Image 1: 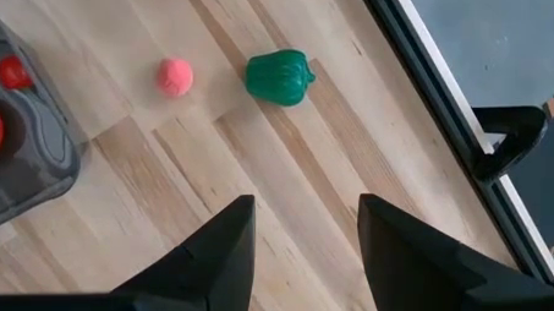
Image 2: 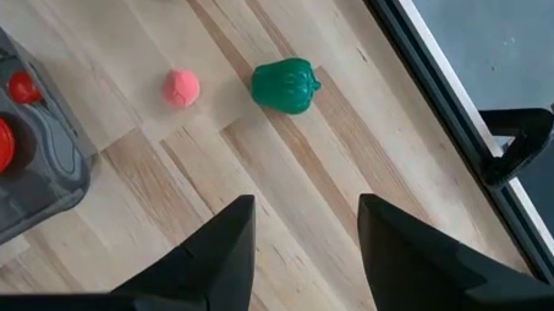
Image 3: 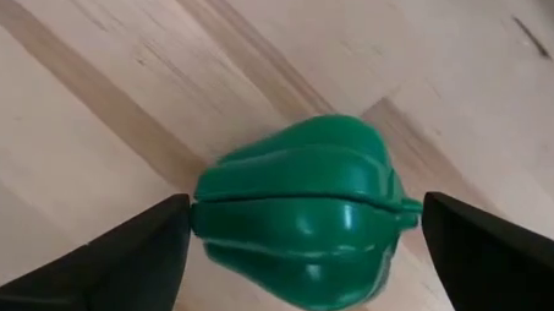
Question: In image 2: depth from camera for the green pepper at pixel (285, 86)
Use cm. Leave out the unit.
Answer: 32.7

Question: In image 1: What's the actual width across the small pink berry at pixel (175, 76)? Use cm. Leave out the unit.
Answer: 2.9

